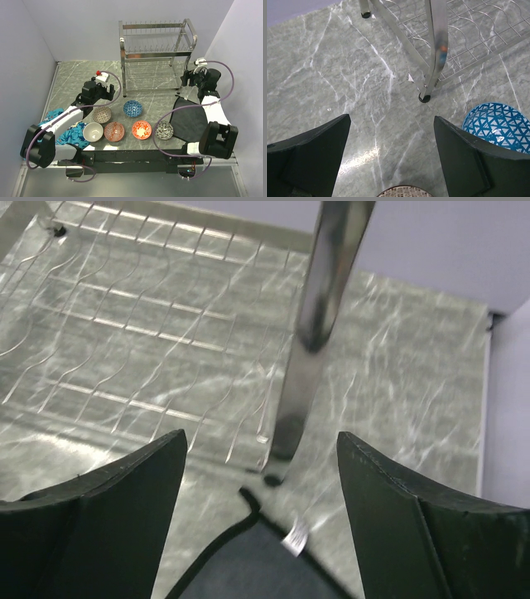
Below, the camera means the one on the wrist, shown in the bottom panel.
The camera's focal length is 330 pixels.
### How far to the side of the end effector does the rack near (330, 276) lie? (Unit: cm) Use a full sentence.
Seen from the wrist camera, the rack near (330, 276) is offset from the fingertips by 3.0 cm right.

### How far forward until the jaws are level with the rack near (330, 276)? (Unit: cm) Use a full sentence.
Depth-wise, along the approach, the rack near (330, 276) lies in front of the fingers by 5.1 cm.

